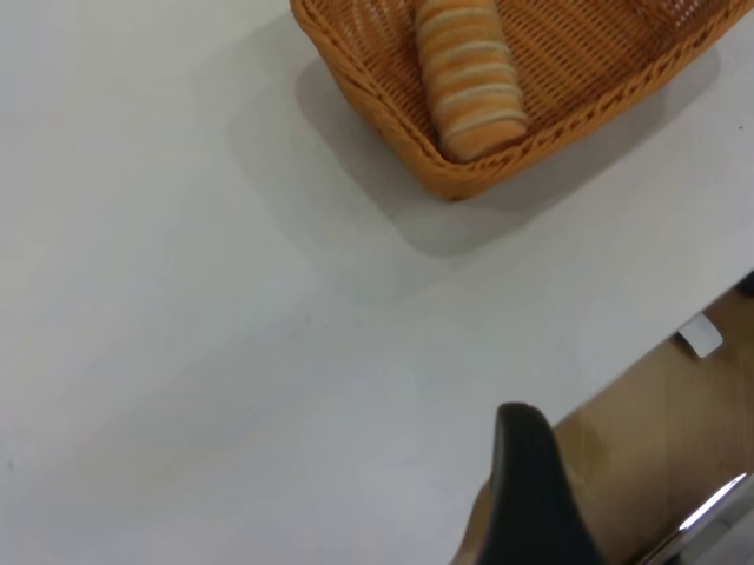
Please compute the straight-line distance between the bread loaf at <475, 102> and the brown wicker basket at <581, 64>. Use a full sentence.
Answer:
Measured point to point, the bread loaf at <475, 102> and the brown wicker basket at <581, 64> are 12.1 cm apart.
